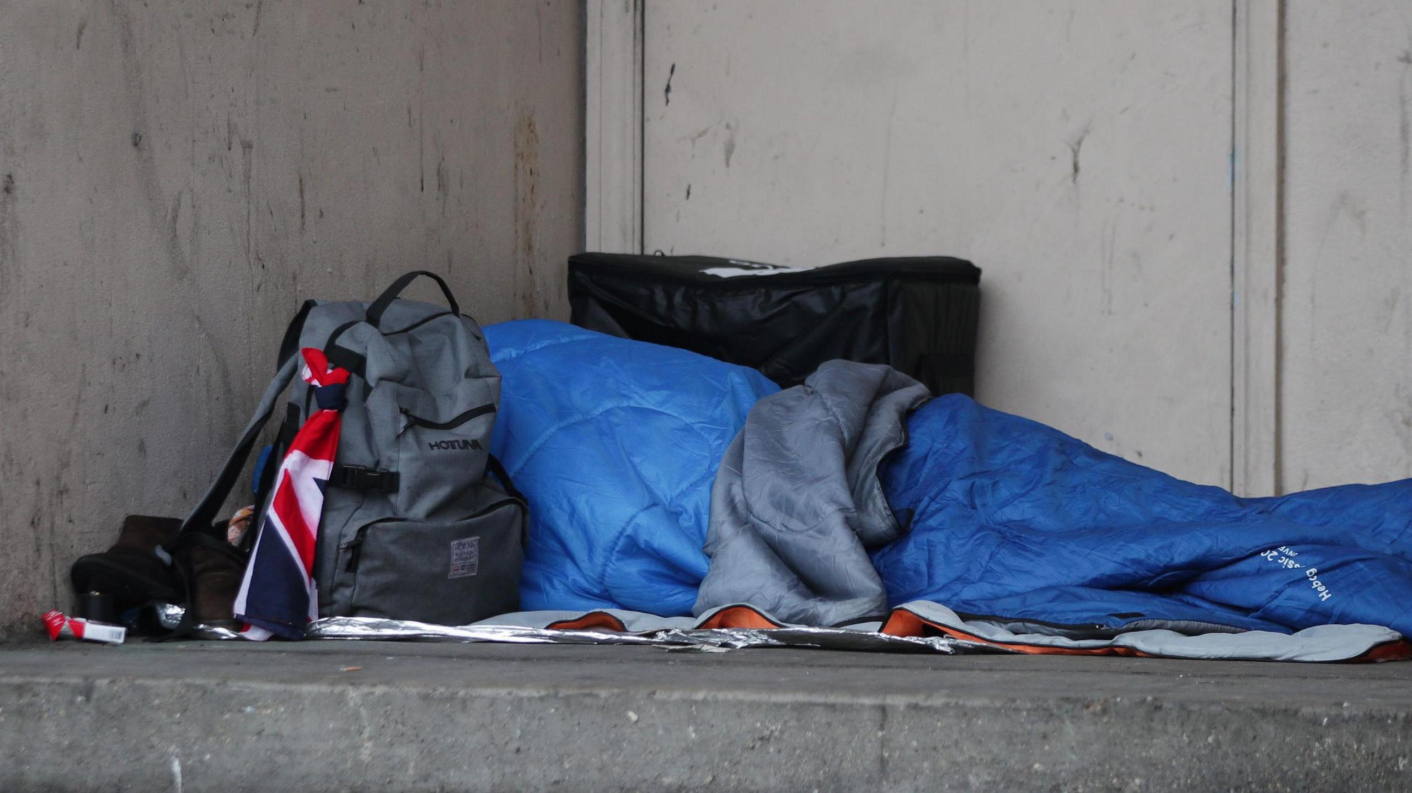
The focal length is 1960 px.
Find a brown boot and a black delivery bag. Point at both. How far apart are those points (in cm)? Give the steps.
Brown boot: at (132, 565), depth ≈ 268.4 cm
Black delivery bag: at (790, 312), depth ≈ 362.6 cm
Gap in the image plane ≈ 101.8 cm
Depth gap = 362.6 - 268.4 = 94.2 cm
Total distance = sqrt(gap in the image plane^2 + depth gap^2) = sqrt(101.8^2 + 94.2^2) = 138.7 cm
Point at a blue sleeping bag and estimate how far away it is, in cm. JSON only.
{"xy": [614, 460], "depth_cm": 306.1}
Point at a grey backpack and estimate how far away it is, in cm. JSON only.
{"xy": [400, 463], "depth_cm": 275.7}
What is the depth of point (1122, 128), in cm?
380.4
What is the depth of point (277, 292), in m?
3.12
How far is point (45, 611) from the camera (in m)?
2.65
